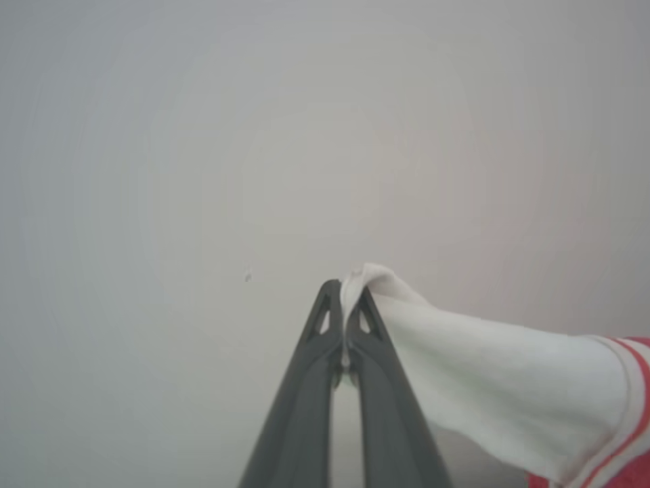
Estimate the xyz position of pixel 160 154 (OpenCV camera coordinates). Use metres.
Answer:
(-0.174, -0.096, 0.362)

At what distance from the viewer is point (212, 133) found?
14.17 inches

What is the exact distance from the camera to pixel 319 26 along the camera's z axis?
34.2 cm

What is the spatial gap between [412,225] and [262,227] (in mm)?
175

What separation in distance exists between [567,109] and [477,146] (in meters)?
0.119

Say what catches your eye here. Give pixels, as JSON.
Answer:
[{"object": "trim band", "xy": [645, 400]}]

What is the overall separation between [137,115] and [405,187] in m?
0.300

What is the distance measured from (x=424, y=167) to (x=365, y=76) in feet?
0.397

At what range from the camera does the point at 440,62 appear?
1.165 ft

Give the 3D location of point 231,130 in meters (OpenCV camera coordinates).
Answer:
(-0.099, -0.122, 0.360)

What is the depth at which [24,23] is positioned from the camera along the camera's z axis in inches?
12.87

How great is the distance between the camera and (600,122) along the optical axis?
1.206 feet

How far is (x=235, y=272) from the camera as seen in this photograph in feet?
1.314

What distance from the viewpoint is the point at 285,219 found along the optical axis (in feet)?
1.263

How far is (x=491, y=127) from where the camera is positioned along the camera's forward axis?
37.1 cm
